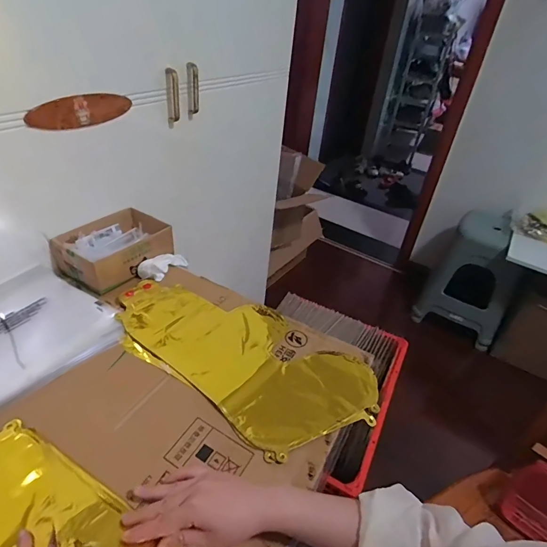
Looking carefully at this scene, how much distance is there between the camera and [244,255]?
1.60m

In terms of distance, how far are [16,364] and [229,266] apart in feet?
3.19

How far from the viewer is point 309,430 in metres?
0.51

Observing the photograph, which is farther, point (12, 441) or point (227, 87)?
point (227, 87)

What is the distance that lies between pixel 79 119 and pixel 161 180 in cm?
79.5

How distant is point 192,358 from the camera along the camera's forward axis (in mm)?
576

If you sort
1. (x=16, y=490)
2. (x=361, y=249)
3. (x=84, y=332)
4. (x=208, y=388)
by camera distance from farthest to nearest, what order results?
(x=361, y=249) → (x=84, y=332) → (x=208, y=388) → (x=16, y=490)

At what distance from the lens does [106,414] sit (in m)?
0.49

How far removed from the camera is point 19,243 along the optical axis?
67.1 centimetres

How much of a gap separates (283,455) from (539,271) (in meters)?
1.65

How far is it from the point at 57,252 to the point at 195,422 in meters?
0.42

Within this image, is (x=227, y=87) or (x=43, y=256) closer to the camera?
(x=43, y=256)

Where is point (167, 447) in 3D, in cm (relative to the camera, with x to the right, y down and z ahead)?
(-13.2, 21.7, 46.6)

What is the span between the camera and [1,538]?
14.74 inches

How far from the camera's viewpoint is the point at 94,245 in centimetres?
75.7

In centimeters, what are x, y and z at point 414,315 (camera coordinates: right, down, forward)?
(80.5, 23.8, 213.6)

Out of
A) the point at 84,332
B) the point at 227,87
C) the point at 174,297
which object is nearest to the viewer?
the point at 174,297

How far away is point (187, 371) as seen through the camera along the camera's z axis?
55.7 centimetres

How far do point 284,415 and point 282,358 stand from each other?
0.10m

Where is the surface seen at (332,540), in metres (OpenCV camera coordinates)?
(0.060, 0.270, 0.379)

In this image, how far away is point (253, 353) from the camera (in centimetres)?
60.5

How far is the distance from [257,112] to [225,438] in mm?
1102
